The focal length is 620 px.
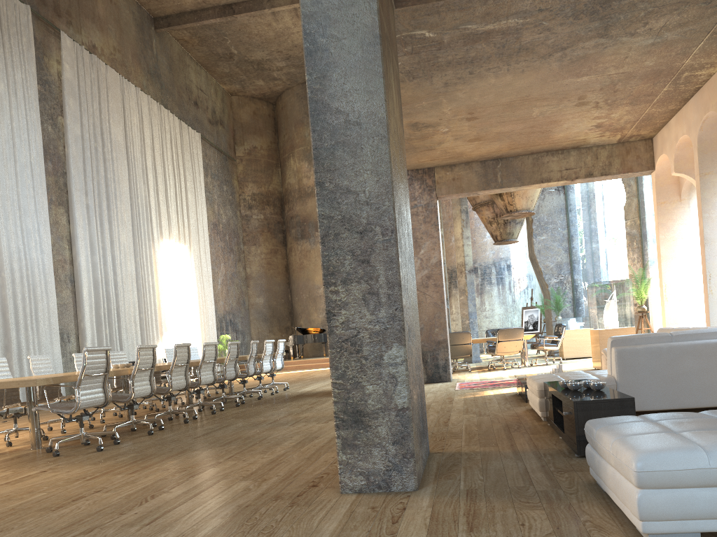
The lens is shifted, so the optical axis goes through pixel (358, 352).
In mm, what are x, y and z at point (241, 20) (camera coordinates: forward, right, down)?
(19987, -3787, -10766)

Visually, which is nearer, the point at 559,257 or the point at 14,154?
the point at 14,154

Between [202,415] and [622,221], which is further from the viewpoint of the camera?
[622,221]

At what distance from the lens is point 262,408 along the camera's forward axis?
894 centimetres

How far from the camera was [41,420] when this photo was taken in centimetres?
997

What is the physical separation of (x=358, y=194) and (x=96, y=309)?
13.1 meters

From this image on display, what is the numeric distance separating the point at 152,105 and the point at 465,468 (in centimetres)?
1808

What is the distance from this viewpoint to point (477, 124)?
8907mm

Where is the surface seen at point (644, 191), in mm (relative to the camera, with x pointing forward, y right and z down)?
(22645, 10526, -5884)

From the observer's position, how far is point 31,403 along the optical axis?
257 inches

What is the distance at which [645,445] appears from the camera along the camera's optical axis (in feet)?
8.02

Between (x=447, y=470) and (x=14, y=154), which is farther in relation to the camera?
(x=14, y=154)

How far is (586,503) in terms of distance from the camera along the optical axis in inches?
116

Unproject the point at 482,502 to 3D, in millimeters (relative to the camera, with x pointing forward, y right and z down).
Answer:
(3109, 624, 763)

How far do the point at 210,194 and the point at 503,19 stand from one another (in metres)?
18.4

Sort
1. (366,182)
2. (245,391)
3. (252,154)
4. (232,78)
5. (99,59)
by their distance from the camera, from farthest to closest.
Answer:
(252,154), (232,78), (99,59), (245,391), (366,182)

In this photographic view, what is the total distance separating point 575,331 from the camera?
14.9m

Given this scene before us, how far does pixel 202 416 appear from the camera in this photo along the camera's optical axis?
8.54 meters

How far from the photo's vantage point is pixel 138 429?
24.8 ft

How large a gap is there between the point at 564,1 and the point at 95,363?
5647 mm

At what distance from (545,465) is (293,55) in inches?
883

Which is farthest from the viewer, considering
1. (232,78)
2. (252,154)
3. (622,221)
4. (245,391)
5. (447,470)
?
(622,221)

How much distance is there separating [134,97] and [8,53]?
5038 mm
